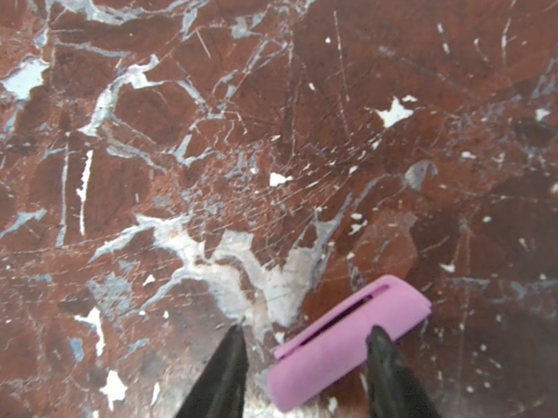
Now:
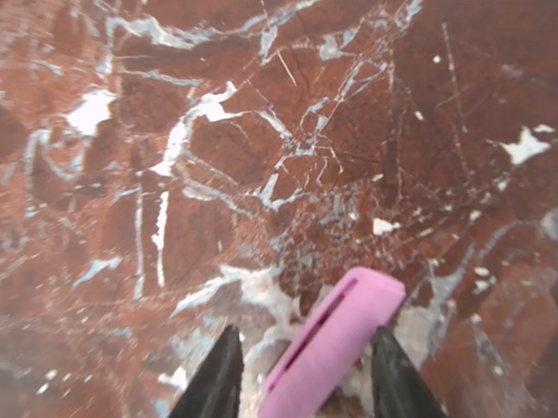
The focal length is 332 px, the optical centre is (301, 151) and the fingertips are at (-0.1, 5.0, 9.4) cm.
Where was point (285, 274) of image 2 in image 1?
[193, 222]
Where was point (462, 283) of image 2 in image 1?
[340, 226]
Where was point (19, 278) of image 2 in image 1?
out of view
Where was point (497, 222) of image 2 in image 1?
[370, 175]
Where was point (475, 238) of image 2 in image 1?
[352, 188]
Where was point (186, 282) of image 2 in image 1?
[105, 231]
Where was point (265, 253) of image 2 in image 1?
[177, 204]
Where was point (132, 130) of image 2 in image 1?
[63, 95]
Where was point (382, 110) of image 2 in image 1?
[281, 82]
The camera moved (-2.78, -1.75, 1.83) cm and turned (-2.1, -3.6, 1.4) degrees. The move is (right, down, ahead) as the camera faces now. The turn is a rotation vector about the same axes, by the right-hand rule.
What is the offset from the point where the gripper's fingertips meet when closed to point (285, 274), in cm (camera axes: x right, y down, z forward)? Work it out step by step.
In image 1: (193, 222)
Lens distortion: small
Without the rotation = (193, 222) rotated by (2.1, 3.6, -1.4) degrees = (218, 211)
Shift in x = 218 - 285 = -67 px
Pixels from centre = 218 - 301 = -83 px
Depth = (focal length * move right - pixels from centre * move ahead) / shift = (332 * (-2.78) - (-83) * 1.83) / (-67) = (-922.96 - (-151.89)) / (-67) = -771.07 / (-67) = 11.5 cm
Right of the camera ≈ -0.6 cm
Down from the camera ≈ 4.0 cm
Offset = (right, down, depth) - fingertips = (-0.6, 4.0, 11.5) - (-0.1, 5.0, 9.4) = (-0.5, -1.0, 2.1) cm
Between the fingers? no
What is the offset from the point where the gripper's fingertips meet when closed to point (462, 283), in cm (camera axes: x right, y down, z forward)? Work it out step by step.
In image 1: (340, 226)
Lens distortion: small
Without the rotation = (340, 226) rotated by (2.1, 3.6, -1.4) degrees = (363, 213)
Shift in x = 363 - 462 = -99 px
Pixels from centre = 363 - 301 = 62 px
Depth = (focal length * move right - pixels from centre * move ahead) / shift = (332 * (-2.78) - 62 * 1.83) / (-99) = (-922.96 - 113.46) / (-99) = -1036.42 / (-99) = 10.5 cm
Right of the camera ≈ 5.1 cm
Down from the camera ≈ 3.9 cm
Offset = (right, down, depth) - fingertips = (5.1, 3.9, 10.5) - (-0.1, 5.0, 9.4) = (5.2, -1.1, 1.1) cm
Between the fingers? no
